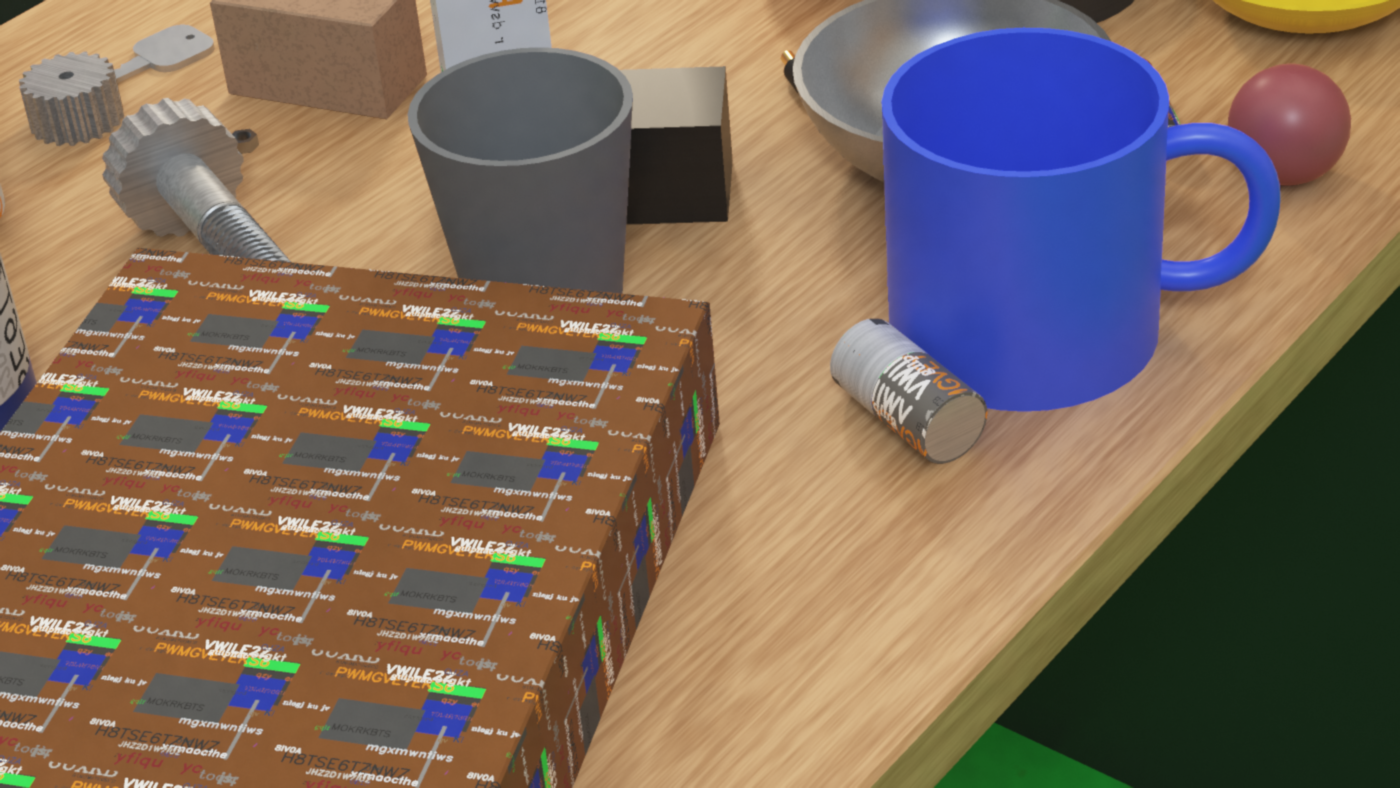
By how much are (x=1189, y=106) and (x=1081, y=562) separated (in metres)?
0.261

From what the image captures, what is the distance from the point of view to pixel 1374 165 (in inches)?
37.05

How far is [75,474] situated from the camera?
770 millimetres

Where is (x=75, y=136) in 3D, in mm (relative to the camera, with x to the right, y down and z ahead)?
(-242, -100, 1015)

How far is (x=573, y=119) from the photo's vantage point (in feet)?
2.917

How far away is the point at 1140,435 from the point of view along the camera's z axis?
82.9cm

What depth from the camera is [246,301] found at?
2.739 feet

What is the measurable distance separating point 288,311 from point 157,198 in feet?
0.462

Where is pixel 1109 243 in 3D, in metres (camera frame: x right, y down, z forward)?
(0.127, -0.047, 0.810)

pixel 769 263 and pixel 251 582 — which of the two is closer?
pixel 251 582

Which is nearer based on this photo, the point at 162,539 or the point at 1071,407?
the point at 162,539

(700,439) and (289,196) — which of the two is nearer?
(700,439)

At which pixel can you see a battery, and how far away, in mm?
(908, 390), 817 mm

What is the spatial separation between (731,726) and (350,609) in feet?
0.370

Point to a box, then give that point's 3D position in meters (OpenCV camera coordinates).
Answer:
(322, 52), at (-0.145, -0.131, 1.006)

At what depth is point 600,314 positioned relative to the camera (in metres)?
0.815

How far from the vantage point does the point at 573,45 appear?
1.050 meters

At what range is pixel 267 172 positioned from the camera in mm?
990

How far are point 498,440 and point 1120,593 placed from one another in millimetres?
837
